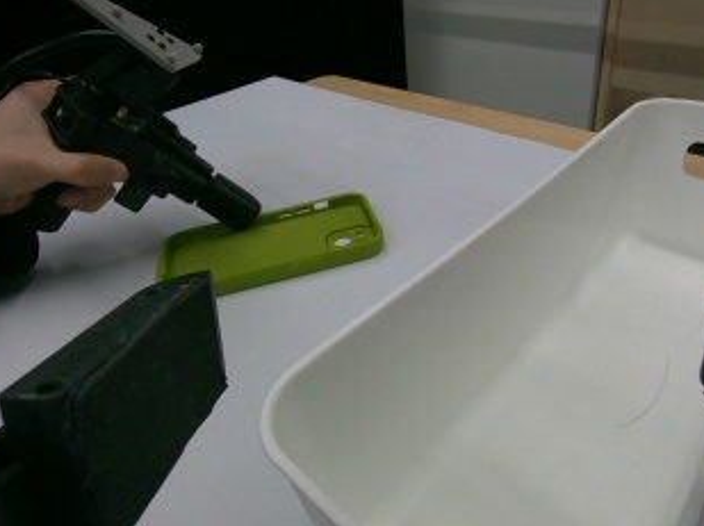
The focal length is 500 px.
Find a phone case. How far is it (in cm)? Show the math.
Location: (310, 237)
Edge pixels: (159, 273), (376, 223)
Size in pixels = sqrt((376 - 159)**2 + (273 - 223)**2) = 223 px
True size ~ 15.3 cm
Distance from the camera = focal length * true size / size in pixels = 500 * 15.3 / 223 = 34.3 cm
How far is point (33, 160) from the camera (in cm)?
29.5
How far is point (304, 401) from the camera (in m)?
0.141
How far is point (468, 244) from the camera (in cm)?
17.9
